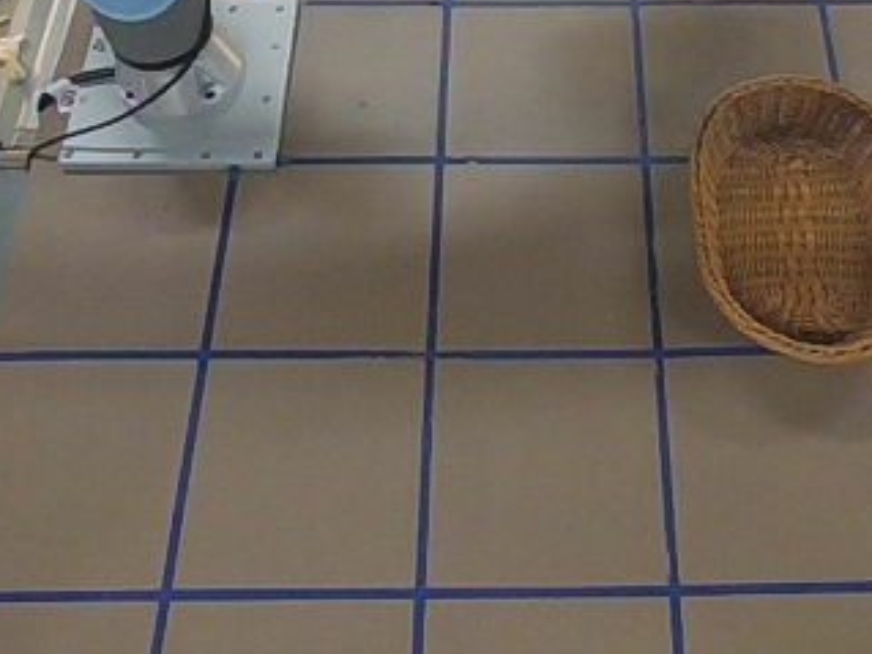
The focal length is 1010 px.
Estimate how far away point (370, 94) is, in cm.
122.9
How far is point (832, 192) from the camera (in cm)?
113.9
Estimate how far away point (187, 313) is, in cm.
108.8
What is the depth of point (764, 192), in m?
1.138
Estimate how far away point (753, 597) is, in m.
0.941
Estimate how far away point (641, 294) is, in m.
1.095
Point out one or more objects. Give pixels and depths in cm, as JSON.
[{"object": "wicker basket", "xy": [826, 261], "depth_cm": 109.6}]
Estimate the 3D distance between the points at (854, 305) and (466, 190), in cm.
44.6
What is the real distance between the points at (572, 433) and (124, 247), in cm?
54.0
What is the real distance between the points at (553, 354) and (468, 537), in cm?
20.5
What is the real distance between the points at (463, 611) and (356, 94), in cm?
60.9
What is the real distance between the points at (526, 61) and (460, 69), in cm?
8.2
